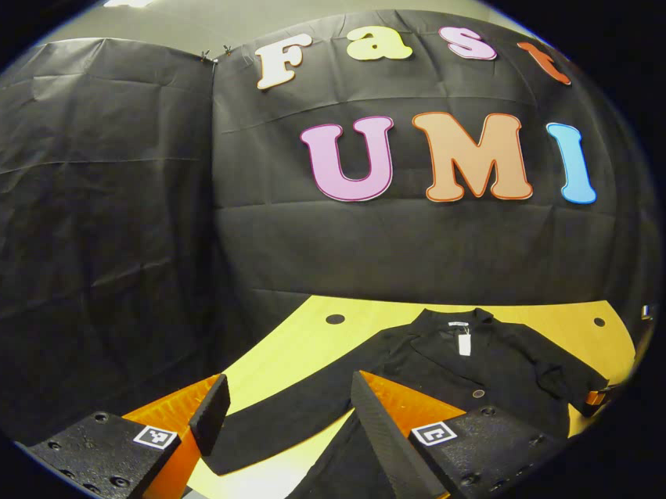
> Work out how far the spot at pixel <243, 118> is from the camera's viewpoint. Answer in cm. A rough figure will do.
approx. 87 cm
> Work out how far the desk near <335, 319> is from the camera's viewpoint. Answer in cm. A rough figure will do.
approx. 63 cm
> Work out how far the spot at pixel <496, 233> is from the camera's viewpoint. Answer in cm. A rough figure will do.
approx. 64 cm
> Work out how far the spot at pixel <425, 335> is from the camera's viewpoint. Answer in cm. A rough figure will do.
approx. 52 cm
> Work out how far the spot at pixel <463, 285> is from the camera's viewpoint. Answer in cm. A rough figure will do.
approx. 71 cm
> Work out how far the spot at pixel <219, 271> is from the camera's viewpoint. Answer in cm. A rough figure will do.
approx. 95 cm
